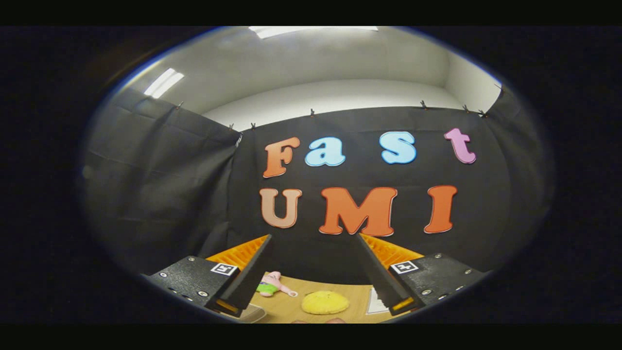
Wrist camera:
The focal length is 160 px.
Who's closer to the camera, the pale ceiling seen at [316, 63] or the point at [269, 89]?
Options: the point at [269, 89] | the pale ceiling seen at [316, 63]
the pale ceiling seen at [316, 63]
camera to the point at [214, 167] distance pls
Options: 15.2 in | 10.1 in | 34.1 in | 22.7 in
34.1 in
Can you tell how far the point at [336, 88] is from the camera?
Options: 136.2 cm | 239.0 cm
136.2 cm
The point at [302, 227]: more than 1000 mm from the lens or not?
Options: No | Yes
No
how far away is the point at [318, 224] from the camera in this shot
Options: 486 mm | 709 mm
709 mm
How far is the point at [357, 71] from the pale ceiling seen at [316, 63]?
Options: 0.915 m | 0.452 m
0.452 m
